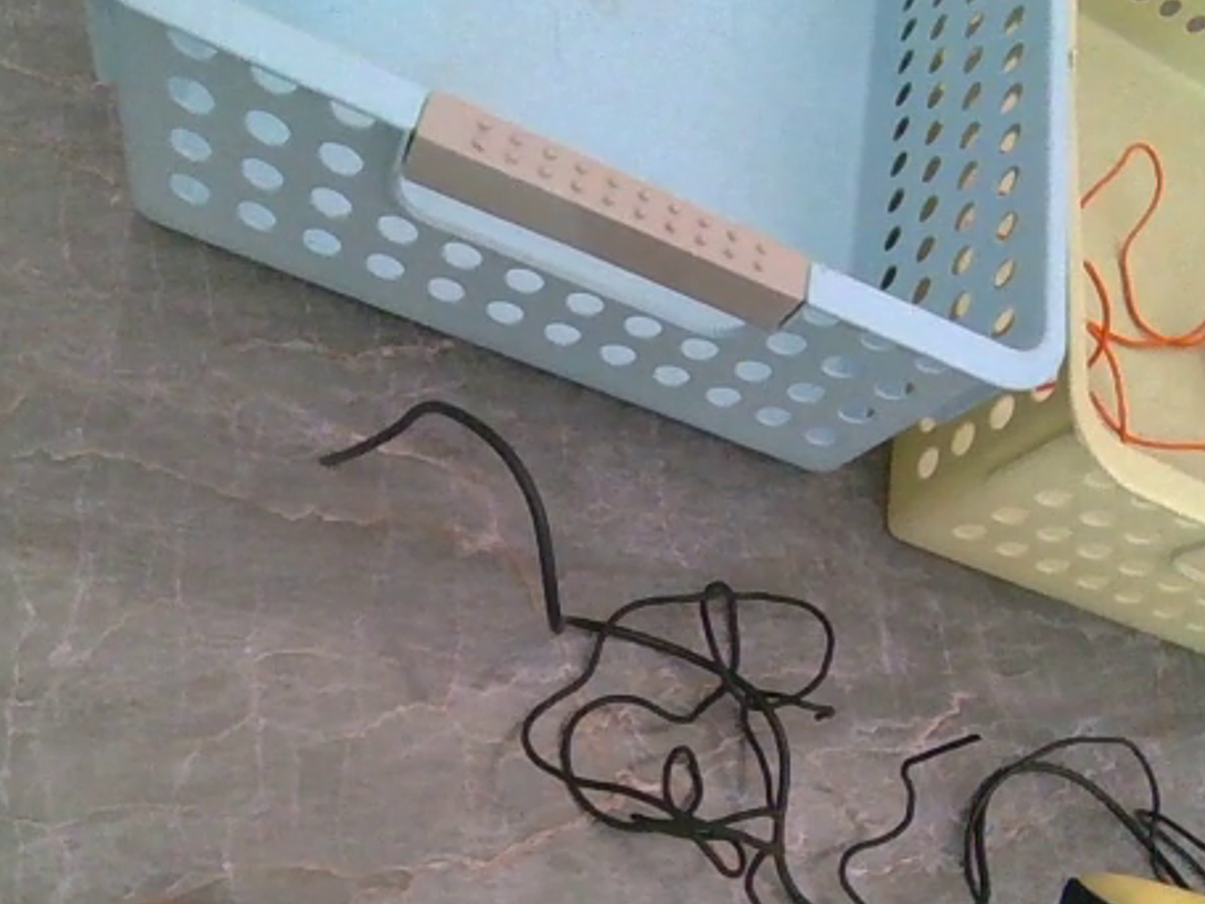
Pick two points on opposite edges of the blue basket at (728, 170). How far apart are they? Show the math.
Real size: about 21.5 cm
Edge pixels: (133, 191), (1068, 191)
Size in pixels = 1068 - 133 = 935 px
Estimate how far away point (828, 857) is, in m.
0.261
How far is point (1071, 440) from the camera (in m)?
0.230
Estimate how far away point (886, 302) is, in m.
0.209
